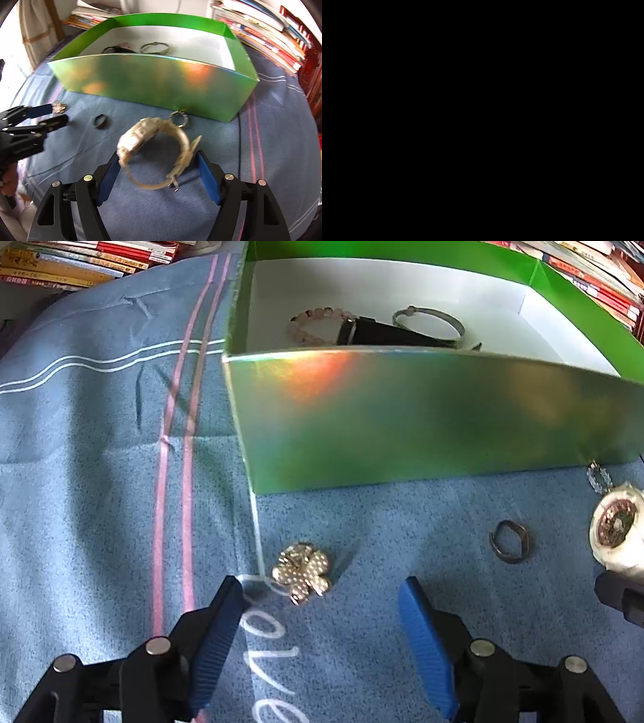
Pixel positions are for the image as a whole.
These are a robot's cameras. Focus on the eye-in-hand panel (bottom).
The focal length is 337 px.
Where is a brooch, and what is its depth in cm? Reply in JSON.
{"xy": [301, 574], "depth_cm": 12.8}
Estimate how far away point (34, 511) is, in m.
0.14
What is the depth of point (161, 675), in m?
0.07
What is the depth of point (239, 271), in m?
0.12
